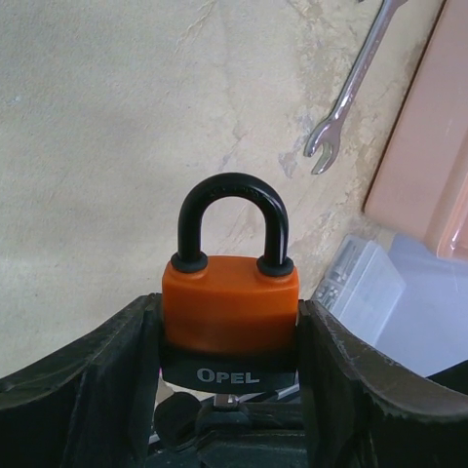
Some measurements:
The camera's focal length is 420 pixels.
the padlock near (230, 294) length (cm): 7
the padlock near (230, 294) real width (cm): 4
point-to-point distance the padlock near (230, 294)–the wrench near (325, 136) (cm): 30
